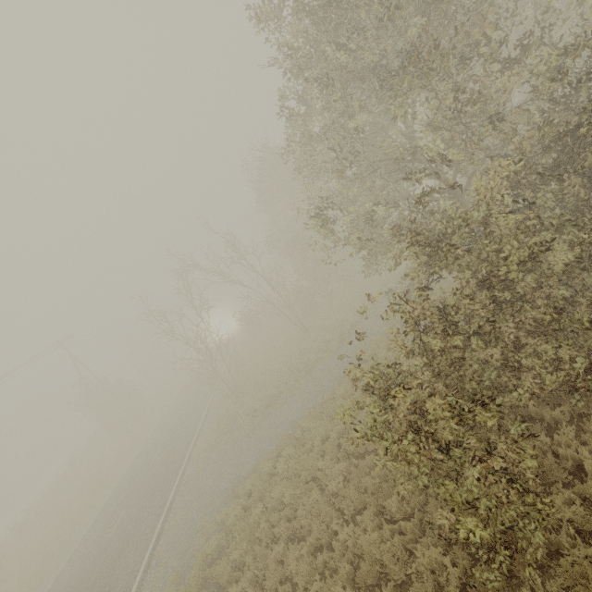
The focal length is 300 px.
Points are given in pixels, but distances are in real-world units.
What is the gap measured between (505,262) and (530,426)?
13.1 feet

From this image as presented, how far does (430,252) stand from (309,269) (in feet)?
61.1

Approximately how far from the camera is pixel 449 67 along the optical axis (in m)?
6.76

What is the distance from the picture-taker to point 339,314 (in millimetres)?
20672

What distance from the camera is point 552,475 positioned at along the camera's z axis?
5938 millimetres

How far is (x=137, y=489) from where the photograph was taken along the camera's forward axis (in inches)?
672

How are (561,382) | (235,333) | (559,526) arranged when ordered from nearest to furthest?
1. (559,526)
2. (561,382)
3. (235,333)

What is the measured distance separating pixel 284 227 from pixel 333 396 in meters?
18.5

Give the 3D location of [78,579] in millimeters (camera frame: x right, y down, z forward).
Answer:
(-9469, 12324, 12867)

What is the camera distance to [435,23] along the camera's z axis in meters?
6.55

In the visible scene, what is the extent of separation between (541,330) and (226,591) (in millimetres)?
10619

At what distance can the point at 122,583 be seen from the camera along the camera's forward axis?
35.7ft

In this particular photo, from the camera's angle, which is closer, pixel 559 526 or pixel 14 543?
pixel 559 526

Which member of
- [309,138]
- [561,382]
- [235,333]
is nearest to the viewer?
[561,382]

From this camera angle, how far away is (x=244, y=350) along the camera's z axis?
30.0 m

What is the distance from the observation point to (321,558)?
732 centimetres

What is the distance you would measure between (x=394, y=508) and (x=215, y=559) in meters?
6.51

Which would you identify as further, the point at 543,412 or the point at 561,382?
the point at 543,412

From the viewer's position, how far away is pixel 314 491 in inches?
359

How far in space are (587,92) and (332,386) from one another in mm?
12690

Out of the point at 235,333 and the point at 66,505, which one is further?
the point at 235,333

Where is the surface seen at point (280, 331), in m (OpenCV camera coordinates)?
(-1.45, 3.39, 28.14)
